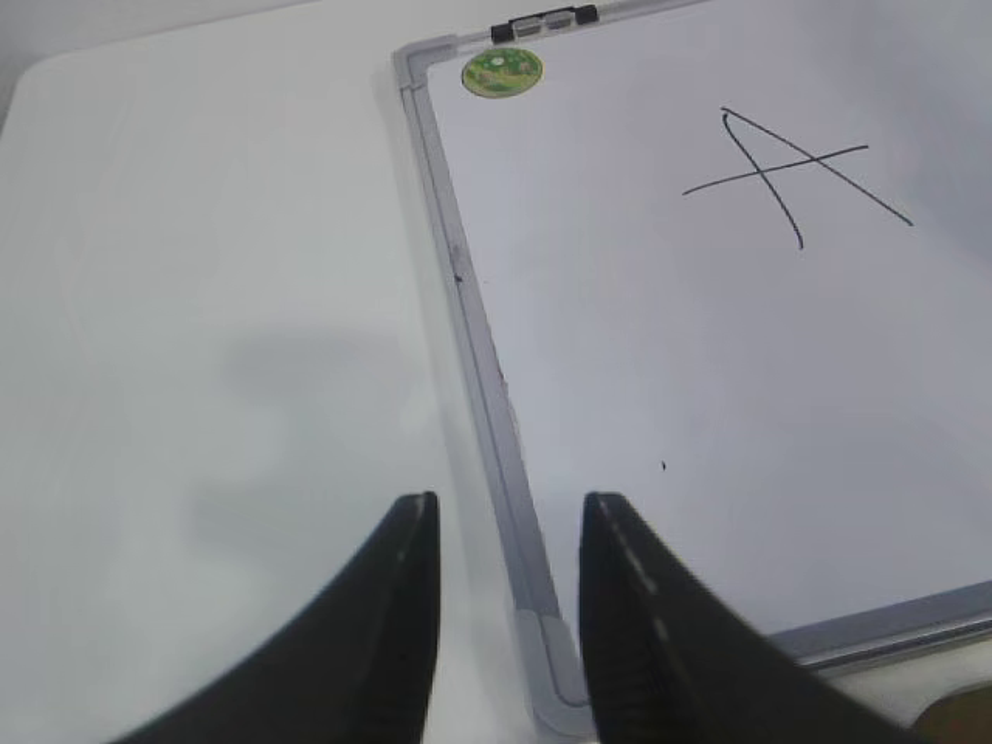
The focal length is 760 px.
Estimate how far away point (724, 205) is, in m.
0.448
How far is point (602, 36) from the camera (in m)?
0.554
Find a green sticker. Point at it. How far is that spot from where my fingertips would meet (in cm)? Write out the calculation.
Where the fingertips would meet: pixel (510, 547), depth ≈ 12.0 cm
Green sticker: pixel (501, 73), depth ≈ 54.1 cm
Forward = object depth − fingertip depth = 54.1 − 12.0 = 42.1 cm
Right of the fingertips ≈ 0.2 cm
Down from the fingertips ≈ -22.5 cm
Total distance = √(forward² + right² + down²) = √(42.1² + 0.2² + (-22.5)²) = 47.7 cm
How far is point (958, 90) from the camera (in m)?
0.484
